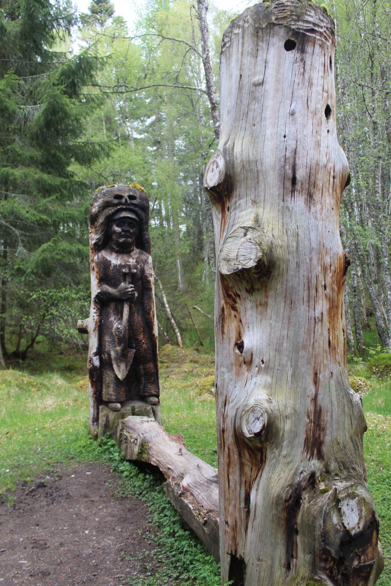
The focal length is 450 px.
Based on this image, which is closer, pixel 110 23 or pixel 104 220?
pixel 104 220

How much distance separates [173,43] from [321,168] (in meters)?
18.3

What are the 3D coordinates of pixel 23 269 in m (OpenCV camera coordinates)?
(-4.93, -0.68, 12.85)

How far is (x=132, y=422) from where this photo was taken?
19.1 ft

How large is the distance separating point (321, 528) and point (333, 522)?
66 mm

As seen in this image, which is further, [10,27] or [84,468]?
[10,27]

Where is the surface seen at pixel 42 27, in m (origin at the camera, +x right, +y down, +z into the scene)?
(-4.88, -8.43, 14.29)

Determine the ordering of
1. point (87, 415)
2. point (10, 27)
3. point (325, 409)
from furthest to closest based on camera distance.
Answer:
point (10, 27), point (87, 415), point (325, 409)

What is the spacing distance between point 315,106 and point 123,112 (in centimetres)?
2383

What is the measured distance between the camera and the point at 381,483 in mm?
4576

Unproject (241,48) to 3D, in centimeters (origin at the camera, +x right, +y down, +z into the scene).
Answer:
(28, -147, 269)

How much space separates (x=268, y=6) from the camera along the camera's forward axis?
2.59 meters

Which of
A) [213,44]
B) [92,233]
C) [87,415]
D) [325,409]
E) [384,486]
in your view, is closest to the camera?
[325,409]

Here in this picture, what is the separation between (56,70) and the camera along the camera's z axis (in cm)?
1422

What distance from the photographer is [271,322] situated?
2.49 metres

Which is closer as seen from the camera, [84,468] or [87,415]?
[84,468]

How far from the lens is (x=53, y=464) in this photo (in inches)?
226

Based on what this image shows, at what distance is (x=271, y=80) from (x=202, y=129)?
15019 millimetres

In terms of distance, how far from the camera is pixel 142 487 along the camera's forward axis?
4.98m

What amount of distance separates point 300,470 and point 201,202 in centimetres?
2693

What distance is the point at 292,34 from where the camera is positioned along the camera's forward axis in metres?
2.57

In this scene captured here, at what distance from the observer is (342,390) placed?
97.4 inches

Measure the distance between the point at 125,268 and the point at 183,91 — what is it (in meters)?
20.4
